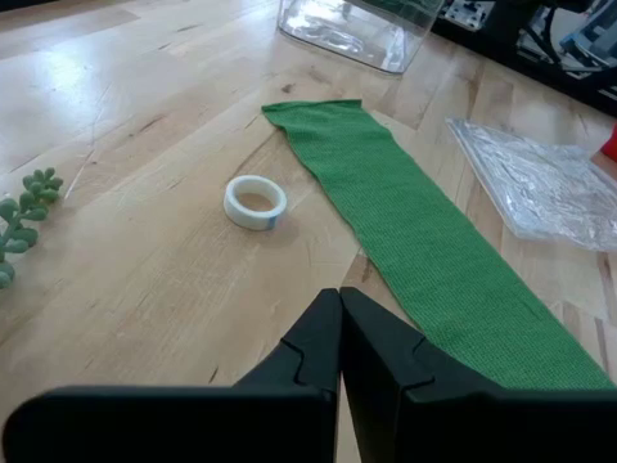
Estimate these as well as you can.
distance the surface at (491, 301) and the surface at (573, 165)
10.4 inches or so.
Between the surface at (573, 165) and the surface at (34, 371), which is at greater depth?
Farther: the surface at (573, 165)
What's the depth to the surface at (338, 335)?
The camera is 3.0 inches from the surface at (338, 335).
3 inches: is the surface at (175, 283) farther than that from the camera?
yep
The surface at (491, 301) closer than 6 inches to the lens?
nope
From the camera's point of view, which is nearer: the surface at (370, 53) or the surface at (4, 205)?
Should be the surface at (4, 205).
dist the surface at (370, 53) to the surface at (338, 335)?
I get 17.5 inches.
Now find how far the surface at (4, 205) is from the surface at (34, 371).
The distance is about 3.2 inches.
